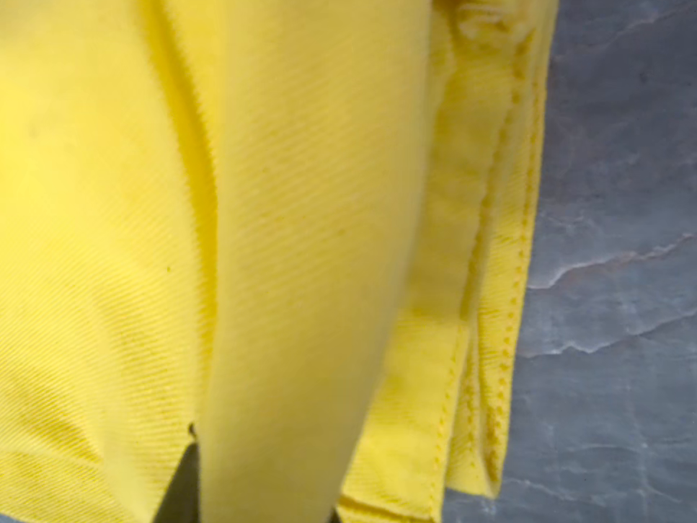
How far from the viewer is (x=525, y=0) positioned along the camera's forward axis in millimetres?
120

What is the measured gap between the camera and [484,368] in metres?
0.157

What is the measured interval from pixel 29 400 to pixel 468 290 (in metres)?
0.147

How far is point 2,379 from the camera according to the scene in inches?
5.98

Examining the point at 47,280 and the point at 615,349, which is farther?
the point at 615,349

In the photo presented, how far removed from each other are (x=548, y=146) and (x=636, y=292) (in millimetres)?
45

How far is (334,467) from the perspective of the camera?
3.20 inches

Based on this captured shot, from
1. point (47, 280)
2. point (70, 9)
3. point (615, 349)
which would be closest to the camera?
point (70, 9)

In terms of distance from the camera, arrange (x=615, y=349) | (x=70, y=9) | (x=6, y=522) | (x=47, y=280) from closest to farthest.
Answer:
(x=70, y=9) → (x=47, y=280) → (x=615, y=349) → (x=6, y=522)

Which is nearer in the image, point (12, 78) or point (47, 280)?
point (12, 78)

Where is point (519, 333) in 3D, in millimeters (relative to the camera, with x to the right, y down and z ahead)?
(47, 18, 160)

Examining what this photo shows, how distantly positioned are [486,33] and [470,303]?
65mm

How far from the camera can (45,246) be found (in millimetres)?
122

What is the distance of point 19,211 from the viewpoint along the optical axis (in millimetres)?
117

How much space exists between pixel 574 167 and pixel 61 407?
0.556 ft

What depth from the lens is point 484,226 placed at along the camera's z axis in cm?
13.8

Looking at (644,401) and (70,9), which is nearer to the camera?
(70,9)

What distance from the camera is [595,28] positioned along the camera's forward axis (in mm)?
127

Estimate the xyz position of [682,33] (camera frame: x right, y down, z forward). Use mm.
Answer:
(75, -50, 127)

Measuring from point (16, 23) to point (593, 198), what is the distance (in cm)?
14.7

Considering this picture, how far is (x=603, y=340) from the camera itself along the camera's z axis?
159 millimetres

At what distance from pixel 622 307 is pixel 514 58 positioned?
7.1 centimetres

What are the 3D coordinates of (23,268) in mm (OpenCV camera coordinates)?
(-96, 3, 128)
